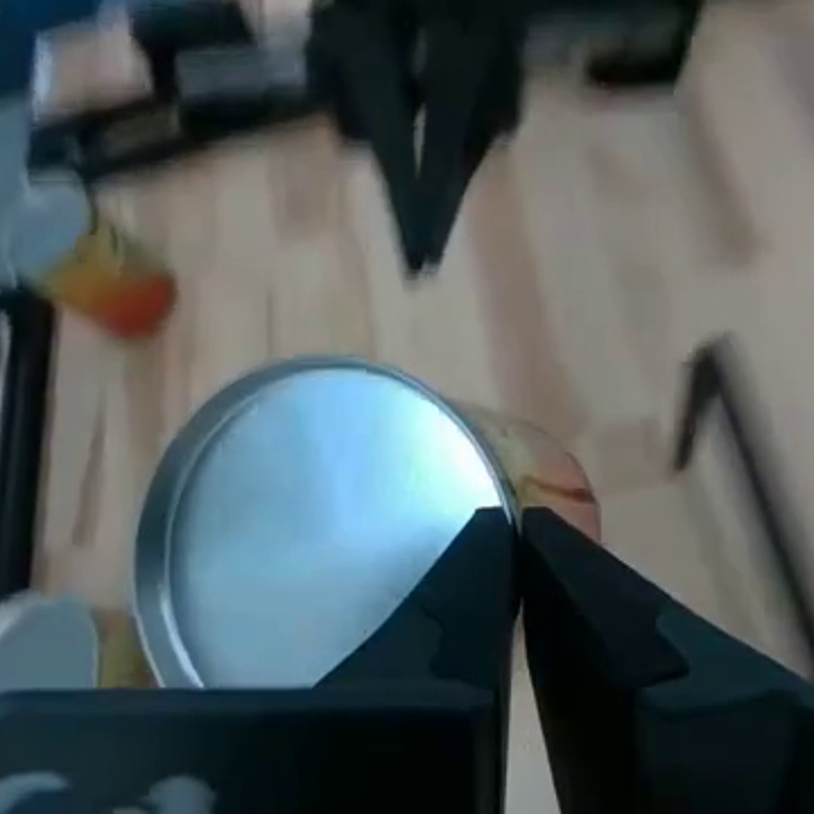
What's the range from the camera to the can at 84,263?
450 millimeters

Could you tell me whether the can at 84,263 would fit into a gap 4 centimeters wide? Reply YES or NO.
NO

